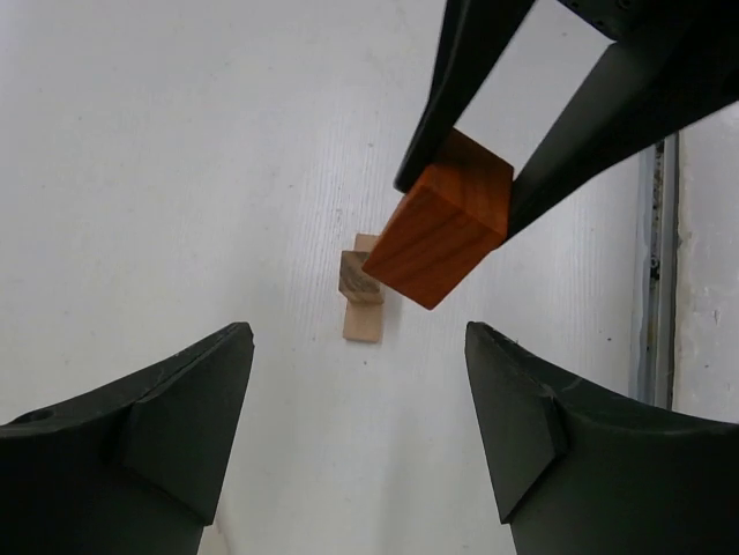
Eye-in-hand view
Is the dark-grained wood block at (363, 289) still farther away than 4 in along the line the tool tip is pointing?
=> Yes.
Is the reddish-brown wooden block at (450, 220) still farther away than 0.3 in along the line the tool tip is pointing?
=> Yes.
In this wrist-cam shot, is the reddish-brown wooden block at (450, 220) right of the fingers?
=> Yes.
